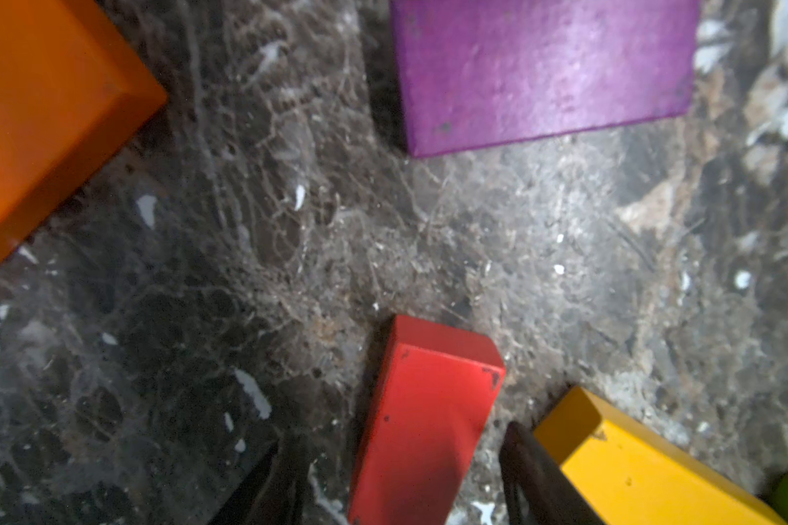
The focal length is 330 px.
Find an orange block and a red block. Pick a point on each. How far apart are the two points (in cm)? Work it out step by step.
Orange block: at (46, 92), depth: about 6.6 cm
Red block: at (441, 370), depth: about 8.4 cm
Difference across the image: about 10.0 cm
Depth difference = 8.4 - 6.6 = 1.8 cm
Distance = sqrt(difference across the image^2 + depth difference^2) = sqrt(10.0^2 + 1.8^2) = 10.2 cm
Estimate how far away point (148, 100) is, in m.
0.074
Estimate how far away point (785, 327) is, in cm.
9.8
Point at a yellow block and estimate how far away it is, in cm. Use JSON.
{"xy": [669, 505], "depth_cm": 9.7}
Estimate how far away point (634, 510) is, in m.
0.098
